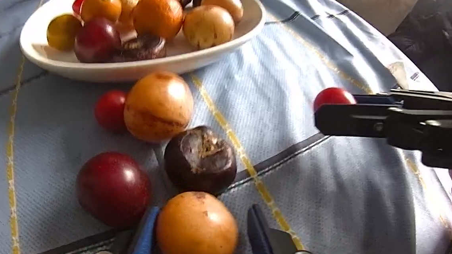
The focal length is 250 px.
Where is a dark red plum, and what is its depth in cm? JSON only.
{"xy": [112, 189], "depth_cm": 10.5}
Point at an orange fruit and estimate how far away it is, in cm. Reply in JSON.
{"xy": [197, 233], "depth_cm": 9.5}
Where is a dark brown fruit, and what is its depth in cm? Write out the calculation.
Pixel: (201, 159)
Edges: (163, 155), (236, 163)
Size in the image = sqrt((236 - 163)^2 + (163 - 155)^2) = 73 px
Actual size ≈ 4.0 cm
Distance from the camera = focal length * actual size / size in the image = 250 * 4.0 / 73 = 13.7 cm
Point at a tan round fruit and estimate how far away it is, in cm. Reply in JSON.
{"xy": [158, 106], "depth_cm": 12.6}
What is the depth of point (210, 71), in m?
0.203
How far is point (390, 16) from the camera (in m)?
0.890
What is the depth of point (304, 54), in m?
0.239
